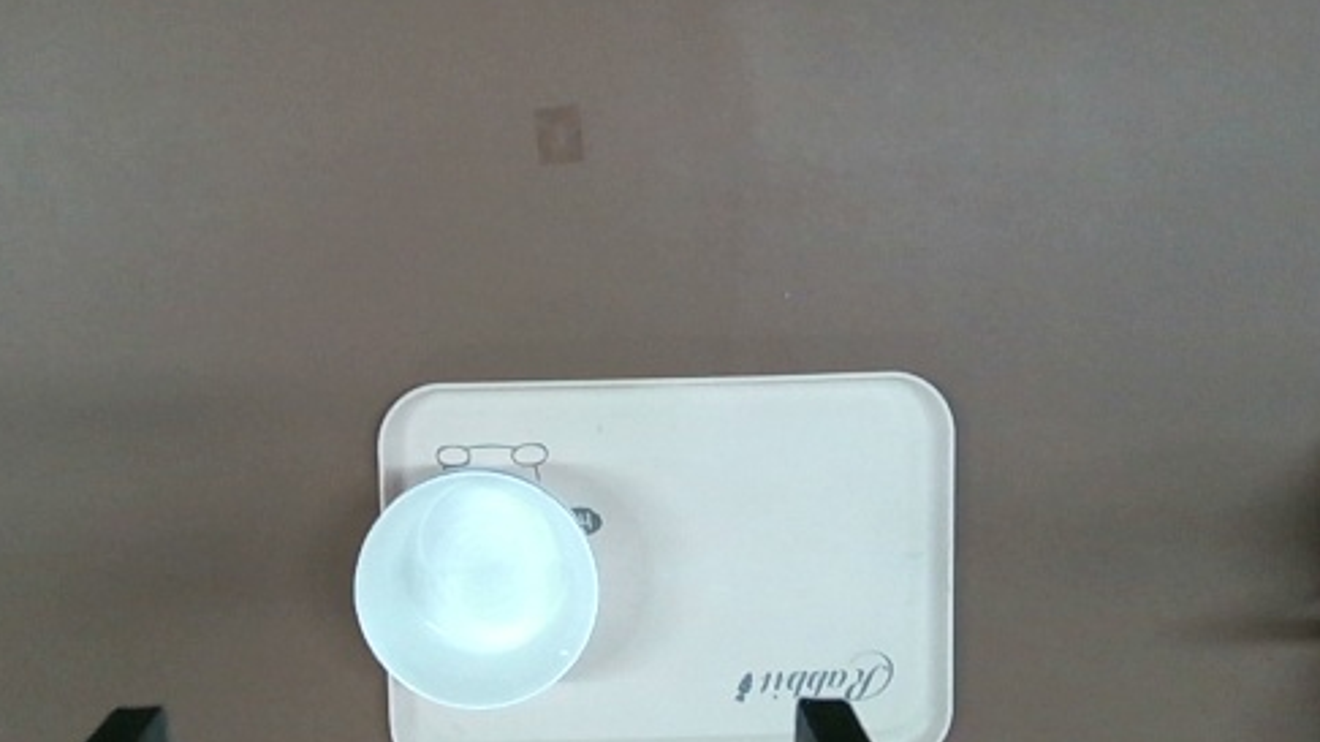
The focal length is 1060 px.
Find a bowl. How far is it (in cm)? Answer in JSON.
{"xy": [479, 593], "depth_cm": 55.7}
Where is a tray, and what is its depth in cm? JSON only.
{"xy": [764, 561], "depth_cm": 57.1}
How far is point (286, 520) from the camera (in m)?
0.569
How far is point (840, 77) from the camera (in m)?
0.553
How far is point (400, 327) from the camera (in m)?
0.562
